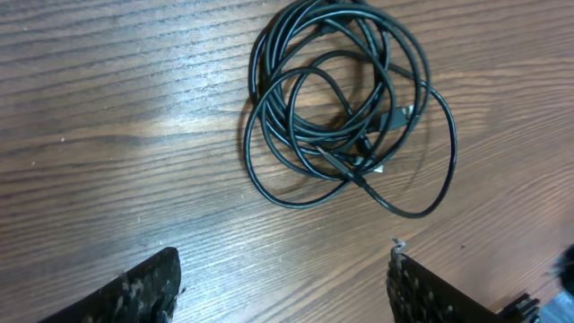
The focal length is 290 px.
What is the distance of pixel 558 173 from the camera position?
17.30 inches

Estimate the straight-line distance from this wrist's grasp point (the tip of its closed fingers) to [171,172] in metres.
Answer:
0.130

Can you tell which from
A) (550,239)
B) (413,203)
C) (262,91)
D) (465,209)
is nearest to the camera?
(262,91)

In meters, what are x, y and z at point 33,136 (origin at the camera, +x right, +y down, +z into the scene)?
(-0.142, -0.014, 0.161)

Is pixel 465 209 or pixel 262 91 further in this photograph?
pixel 465 209

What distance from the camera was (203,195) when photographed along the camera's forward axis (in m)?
0.209

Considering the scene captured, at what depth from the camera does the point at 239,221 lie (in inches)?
8.87

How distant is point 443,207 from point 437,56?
168mm

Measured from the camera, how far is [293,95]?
20.9 cm

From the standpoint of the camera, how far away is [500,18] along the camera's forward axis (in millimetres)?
312

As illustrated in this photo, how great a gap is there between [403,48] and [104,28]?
219 mm

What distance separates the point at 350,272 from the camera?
0.949 ft

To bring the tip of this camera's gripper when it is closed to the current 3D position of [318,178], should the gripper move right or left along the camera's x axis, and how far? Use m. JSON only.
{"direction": "right", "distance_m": 0.027}

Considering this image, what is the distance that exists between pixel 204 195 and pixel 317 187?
0.095m

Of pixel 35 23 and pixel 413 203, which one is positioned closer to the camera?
pixel 35 23

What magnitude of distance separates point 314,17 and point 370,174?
146mm

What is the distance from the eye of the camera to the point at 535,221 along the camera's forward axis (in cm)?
44.0

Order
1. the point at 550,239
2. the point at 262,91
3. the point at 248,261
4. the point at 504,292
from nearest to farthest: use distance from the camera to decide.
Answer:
the point at 262,91 → the point at 248,261 → the point at 504,292 → the point at 550,239

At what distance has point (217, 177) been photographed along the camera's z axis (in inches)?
8.31

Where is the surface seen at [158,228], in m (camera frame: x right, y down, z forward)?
(-0.089, 0.045, 0.200)

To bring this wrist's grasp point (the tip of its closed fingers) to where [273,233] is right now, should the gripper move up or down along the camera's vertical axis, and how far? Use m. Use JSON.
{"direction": "down", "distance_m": 0.025}

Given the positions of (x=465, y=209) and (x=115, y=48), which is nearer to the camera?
(x=115, y=48)

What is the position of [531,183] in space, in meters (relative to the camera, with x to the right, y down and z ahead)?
(0.346, 0.030, 0.410)

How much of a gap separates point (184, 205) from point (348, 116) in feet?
0.483

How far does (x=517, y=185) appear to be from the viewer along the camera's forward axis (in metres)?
0.394

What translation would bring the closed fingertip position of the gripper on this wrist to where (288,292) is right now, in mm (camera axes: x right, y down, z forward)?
(1, 83, 165)

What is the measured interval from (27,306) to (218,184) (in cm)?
13.4
